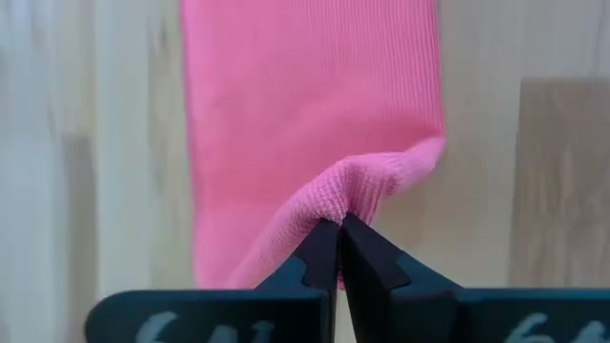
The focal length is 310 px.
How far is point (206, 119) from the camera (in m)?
0.19
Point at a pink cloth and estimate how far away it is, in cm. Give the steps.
Position in the image: (316, 124)
Edge pixels: (189, 145), (444, 132)
Apparent span = sqrt((444 - 189)^2 + (145 - 132)^2) = 255 px
Physical span ≈ 15.1 cm
Depth = focal length * physical span / apparent span = 310 * 15.1 / 255 = 18.4 cm
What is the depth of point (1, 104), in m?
0.23
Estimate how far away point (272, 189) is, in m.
0.18
